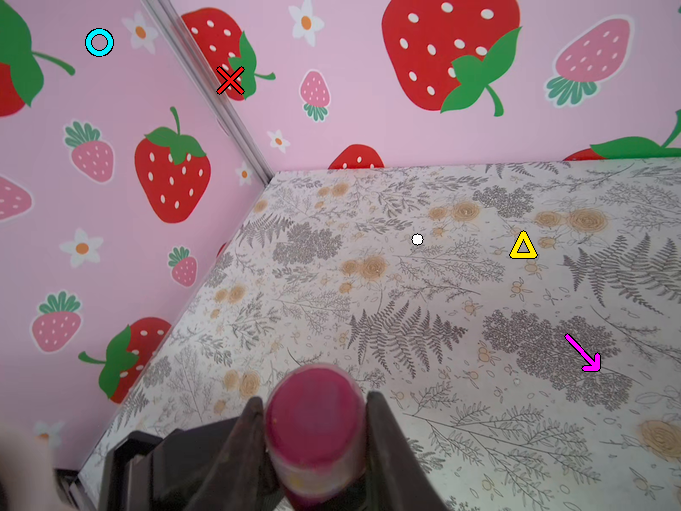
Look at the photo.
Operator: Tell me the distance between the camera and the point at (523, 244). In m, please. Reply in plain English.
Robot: The point at (523, 244) sits about 0.426 metres away.
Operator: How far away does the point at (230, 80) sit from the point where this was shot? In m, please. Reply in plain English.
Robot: 0.628 metres from the camera.
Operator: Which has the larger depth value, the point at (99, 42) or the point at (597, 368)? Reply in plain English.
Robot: Probably the point at (99, 42).
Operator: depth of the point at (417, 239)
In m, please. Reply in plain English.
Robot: That's 0.491 metres.
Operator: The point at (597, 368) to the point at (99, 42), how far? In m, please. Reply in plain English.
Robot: Straight line: 0.820 metres.
